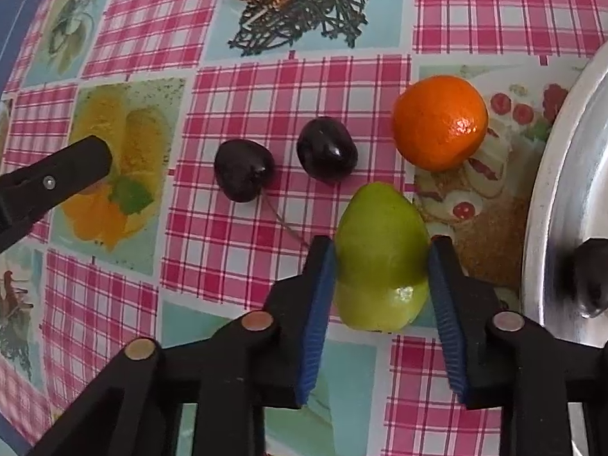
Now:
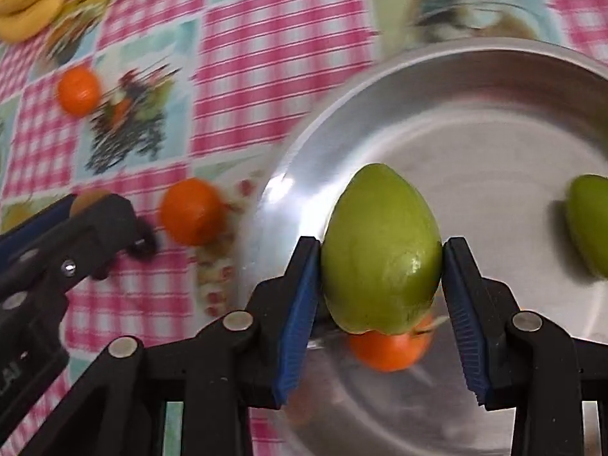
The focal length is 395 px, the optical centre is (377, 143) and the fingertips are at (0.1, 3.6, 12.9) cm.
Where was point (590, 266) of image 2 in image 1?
out of view
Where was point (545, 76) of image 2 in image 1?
out of view
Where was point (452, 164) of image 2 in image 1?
out of view
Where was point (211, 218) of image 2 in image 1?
[479, 135]
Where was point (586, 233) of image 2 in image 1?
out of view
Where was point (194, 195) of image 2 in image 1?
[464, 101]
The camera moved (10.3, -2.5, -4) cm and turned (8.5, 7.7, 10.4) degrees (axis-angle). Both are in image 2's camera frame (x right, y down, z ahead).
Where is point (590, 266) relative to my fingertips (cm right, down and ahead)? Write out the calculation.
Same point in image 1: out of view, so can't triangulate
Depth: about 15.7 cm
Right of the camera: about 9.8 cm
Down from the camera: about 5.7 cm
From the fingertips = (right, down, depth) - fingertips = (9.8, 5.7, 15.7) - (0.1, 3.6, 12.9) = (9.7, 2.1, 2.8) cm
If I closed now, would that point be between the fingertips? no
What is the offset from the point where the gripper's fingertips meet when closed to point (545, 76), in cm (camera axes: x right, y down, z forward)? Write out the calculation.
Same point in image 1: out of view, so can't triangulate
Depth: about 18.8 cm
Right of the camera: about 8.6 cm
Down from the camera: about -3.4 cm
From the fingertips = (right, down, depth) - fingertips = (8.6, -3.4, 18.8) - (0.1, 3.6, 12.9) = (8.5, -7.0, 5.9) cm
If I closed now, would that point be between the fingertips? no
